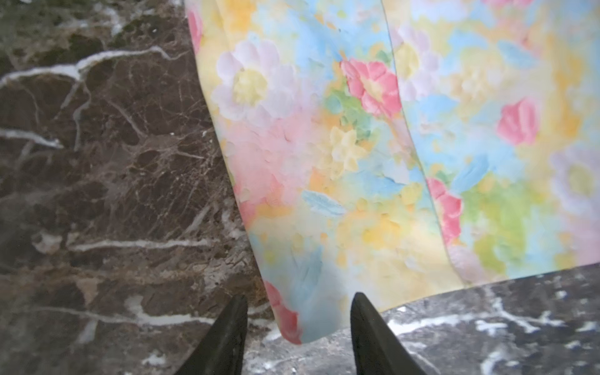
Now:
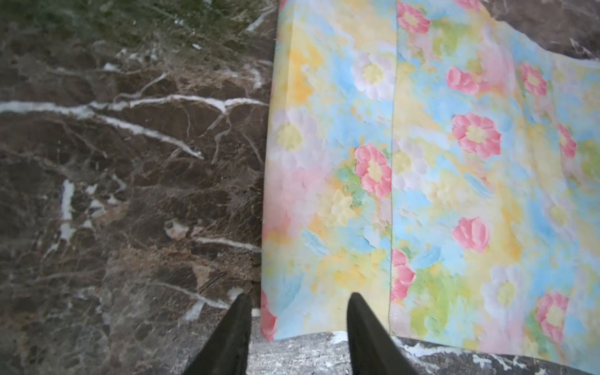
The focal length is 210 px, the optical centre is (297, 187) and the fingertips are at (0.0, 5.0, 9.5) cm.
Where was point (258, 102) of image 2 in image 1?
[121, 52]
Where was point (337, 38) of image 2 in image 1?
out of view
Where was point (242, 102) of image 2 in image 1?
[100, 59]
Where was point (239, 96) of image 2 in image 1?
[95, 51]
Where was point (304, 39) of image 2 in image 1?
out of view
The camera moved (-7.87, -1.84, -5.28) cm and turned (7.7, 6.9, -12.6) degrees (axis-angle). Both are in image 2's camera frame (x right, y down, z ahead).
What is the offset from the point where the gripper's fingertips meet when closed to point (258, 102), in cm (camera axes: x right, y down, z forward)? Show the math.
In image 1: (121, 52)
Lens distortion: small
With the camera's turn undone = (121, 52) rotated by (-7.7, -6.9, 12.6) degrees = (125, 41)
Parallax in x = 125 − 258 = -133 px
Pixels from centre = 125 − 297 = -172 px
Depth = (focal length × move right − pixels from centre × move ahead) ÷ parallax = (210 × (-7.87) − (-172) × (-5.28)) ÷ (-133) = (-1652.7 − 908.16) ÷ (-133) = -2560.86 ÷ (-133) = 19.3 cm
Right of the camera ≈ -3.6 cm
Down from the camera ≈ -7.3 cm
From the fingertips = (right, down, depth) − fingertips = (-3.6, -7.3, 19.3) − (0.0, 5.0, 9.5) = (-3.6, -12.3, 9.8) cm
Between the fingers? no
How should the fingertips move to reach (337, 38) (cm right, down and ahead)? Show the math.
In image 1: out of view, so can't triangulate
Depth by eye ≈ 19.8 cm
Right of the camera ≈ 3.8 cm
Down from the camera ≈ -13.2 cm
From the fingertips = (right, down, depth) − fingertips = (3.8, -13.2, 19.8) − (0.0, 5.0, 9.5) = (3.8, -18.2, 10.3) cm
Between the fingers? no
